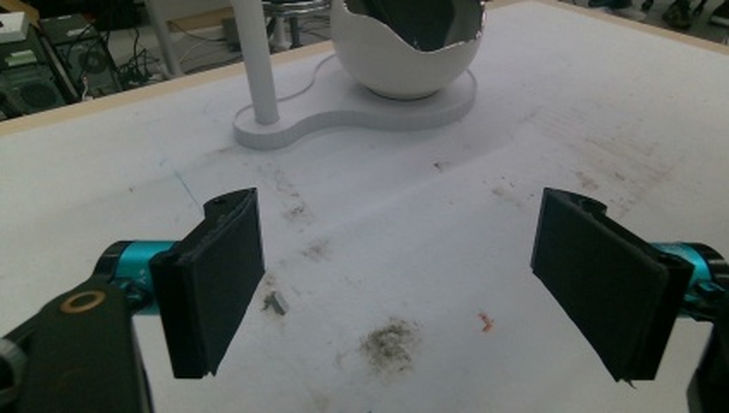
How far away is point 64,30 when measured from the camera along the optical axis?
133.9 cm

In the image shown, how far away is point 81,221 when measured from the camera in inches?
9.59

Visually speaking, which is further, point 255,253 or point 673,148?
point 673,148

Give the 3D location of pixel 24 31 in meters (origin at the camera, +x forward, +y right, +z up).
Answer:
(1.231, -1.123, 0.576)

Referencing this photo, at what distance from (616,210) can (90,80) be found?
165.9 cm

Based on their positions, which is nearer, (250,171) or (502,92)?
(250,171)

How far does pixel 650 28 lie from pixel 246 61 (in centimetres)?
67.4

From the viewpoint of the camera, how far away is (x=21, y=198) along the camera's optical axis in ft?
0.846

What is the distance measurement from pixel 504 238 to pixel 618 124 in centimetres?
21.1

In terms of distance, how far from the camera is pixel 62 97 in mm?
1178

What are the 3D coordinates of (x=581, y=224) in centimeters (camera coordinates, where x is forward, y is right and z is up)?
(8.7, 5.1, -0.5)

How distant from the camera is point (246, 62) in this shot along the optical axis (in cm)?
28.1

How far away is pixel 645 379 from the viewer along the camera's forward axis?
0.237 feet

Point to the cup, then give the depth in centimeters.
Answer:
(404, 59), 29.2 centimeters

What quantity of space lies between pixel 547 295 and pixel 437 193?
3.91 inches

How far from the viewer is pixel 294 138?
0.316 meters

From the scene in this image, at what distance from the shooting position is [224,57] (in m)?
1.961

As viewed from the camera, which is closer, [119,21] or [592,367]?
[592,367]
